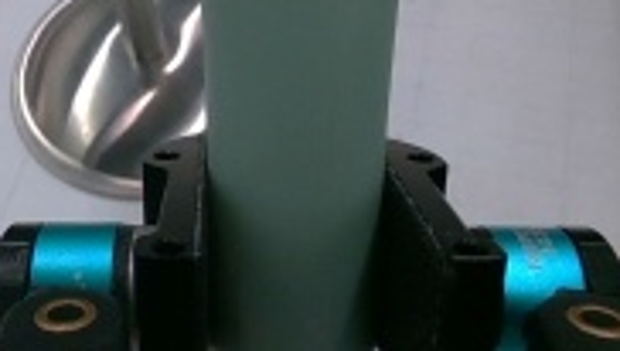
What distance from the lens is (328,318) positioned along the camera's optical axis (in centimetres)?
9.4

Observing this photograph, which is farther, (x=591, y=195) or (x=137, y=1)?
(x=591, y=195)

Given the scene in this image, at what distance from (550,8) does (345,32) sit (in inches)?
13.87

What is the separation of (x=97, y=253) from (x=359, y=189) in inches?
1.24

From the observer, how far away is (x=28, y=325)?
65 millimetres

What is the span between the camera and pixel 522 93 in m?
0.38

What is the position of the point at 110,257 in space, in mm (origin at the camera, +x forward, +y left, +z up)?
(80, 22, -9)

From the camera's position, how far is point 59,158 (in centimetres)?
34.9

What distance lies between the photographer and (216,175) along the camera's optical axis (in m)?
0.09

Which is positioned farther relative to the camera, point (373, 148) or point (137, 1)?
point (137, 1)

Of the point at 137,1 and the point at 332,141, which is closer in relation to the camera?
the point at 332,141

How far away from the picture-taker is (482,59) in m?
0.39

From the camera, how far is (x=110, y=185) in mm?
342

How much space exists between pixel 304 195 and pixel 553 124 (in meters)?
0.31

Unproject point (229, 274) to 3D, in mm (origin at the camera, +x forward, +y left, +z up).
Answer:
(94, 10, -13)

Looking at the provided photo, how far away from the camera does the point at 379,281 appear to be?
9.8 cm

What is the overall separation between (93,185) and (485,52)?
0.21m

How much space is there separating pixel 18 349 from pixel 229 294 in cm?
3.6

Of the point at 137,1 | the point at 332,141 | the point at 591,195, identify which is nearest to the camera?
the point at 332,141

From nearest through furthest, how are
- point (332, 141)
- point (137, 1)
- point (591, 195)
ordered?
point (332, 141), point (137, 1), point (591, 195)

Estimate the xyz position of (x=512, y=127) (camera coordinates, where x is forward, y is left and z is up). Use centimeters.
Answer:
(36.7, -9.5, 2.3)

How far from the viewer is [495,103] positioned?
14.72 inches
